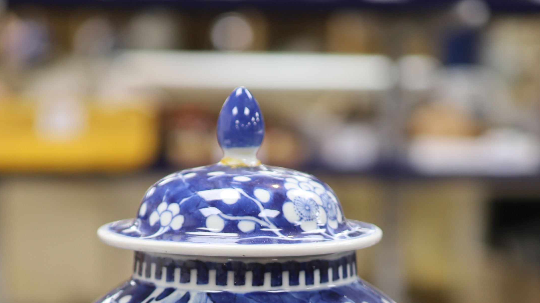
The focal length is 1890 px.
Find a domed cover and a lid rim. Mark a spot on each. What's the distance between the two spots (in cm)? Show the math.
Domed cover: pixel (239, 203), depth ≈ 82.1 cm
Lid rim: pixel (241, 246), depth ≈ 80.6 cm
Difference in the image plane ≈ 2.0 cm
Depth difference = 82.1 − 80.6 = 1.5 cm
Straight-line distance = √(difference in the image plane² + depth difference²) = √(2.0² + 1.5²) = 2.5 cm
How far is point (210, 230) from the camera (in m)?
0.82
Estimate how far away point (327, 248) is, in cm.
81.4
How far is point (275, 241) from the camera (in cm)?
81.2
